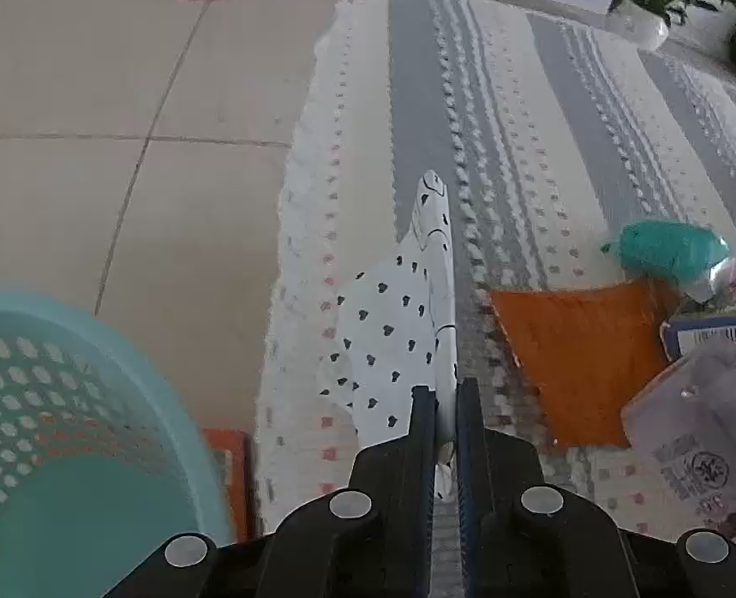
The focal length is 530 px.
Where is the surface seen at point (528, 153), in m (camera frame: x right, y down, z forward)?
(0.092, -0.085, 0.291)

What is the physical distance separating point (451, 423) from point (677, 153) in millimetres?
333

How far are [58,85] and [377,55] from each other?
0.84 m

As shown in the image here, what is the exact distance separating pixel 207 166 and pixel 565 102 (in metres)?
0.60

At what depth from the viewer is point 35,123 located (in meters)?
0.78

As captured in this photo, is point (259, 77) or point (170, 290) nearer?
point (170, 290)

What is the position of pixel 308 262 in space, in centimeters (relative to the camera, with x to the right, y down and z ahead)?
(-2.7, -1.6, 23.9)

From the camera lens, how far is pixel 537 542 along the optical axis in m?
0.07

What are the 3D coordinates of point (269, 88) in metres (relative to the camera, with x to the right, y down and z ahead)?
(-0.192, -0.384, 0.916)

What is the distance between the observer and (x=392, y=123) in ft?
0.92

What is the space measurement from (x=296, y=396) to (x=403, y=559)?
0.436 feet

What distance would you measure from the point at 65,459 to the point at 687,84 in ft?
2.12

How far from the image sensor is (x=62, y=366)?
0.912ft

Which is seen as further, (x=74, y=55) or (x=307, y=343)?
(x=74, y=55)

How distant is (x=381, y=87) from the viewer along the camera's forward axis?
0.980ft

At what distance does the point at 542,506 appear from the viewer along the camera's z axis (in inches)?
2.95

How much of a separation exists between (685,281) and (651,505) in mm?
107

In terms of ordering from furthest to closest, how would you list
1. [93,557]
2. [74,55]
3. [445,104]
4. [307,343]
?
[74,55], [93,557], [445,104], [307,343]

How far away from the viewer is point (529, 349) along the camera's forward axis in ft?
0.66

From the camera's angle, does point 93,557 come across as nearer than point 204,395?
Yes

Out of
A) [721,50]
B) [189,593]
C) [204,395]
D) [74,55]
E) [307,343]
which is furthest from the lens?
[721,50]

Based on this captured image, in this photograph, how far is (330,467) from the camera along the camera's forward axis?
0.18 meters

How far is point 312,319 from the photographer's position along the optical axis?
0.22 metres
